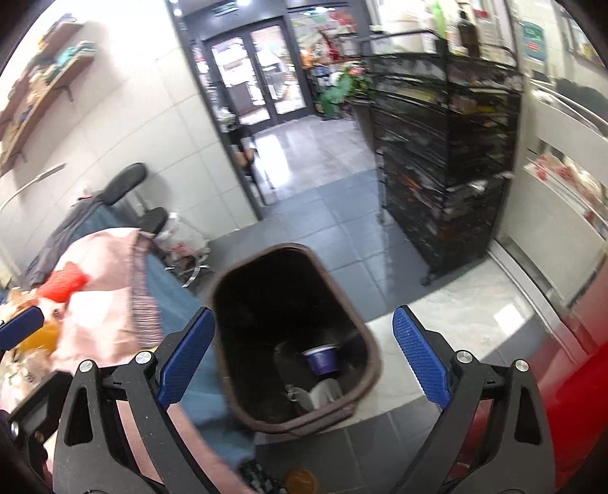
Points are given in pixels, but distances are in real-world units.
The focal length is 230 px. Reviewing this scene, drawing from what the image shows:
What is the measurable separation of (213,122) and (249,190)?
1.544 feet

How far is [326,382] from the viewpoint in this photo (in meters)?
0.438

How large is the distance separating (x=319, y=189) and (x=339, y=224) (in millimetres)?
435

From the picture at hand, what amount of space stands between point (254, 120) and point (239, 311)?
13.725 feet

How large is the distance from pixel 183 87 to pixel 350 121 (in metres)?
2.754

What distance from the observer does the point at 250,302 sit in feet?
1.539

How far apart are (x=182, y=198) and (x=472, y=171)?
1.411 meters

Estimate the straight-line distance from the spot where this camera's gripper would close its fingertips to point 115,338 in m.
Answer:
0.207

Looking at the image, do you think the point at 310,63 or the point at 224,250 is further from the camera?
the point at 310,63

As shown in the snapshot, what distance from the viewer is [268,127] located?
3.888m

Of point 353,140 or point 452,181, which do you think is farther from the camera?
point 353,140

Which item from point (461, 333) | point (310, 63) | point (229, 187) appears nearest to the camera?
point (461, 333)

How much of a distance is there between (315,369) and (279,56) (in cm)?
439.0

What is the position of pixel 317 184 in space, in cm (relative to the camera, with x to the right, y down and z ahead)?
(9.8, -51.6, 190.8)

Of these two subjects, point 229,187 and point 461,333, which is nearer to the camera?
point 461,333

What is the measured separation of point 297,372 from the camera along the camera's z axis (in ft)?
1.766

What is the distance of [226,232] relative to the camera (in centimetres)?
147.5

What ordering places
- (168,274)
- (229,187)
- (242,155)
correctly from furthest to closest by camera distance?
(242,155)
(229,187)
(168,274)

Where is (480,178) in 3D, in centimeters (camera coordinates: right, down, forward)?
(53.7, -20.8, 54.9)

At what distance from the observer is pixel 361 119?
167.1cm

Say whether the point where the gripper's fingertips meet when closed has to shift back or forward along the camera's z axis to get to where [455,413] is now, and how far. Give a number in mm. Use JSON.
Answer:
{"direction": "back", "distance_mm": 86}

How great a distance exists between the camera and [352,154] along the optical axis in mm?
2184

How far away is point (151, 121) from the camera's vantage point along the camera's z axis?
89.7 centimetres

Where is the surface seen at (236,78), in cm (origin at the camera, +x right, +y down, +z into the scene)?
(-118.9, -287.2, 311.9)

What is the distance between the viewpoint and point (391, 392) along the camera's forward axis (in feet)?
2.011

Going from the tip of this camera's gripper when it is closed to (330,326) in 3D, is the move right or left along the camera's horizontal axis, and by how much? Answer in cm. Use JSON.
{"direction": "right", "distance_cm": 6.2}

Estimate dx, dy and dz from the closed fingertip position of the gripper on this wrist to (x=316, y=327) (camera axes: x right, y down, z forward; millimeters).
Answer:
(27, 183, 481)
